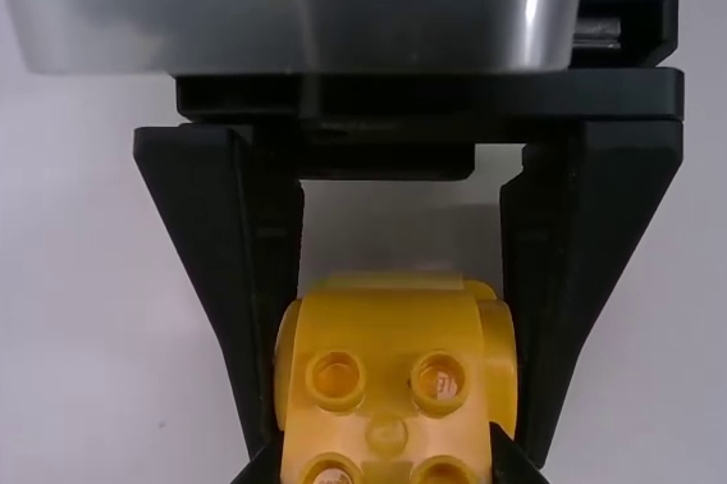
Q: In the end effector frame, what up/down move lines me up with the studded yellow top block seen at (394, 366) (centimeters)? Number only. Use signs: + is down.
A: -2.4
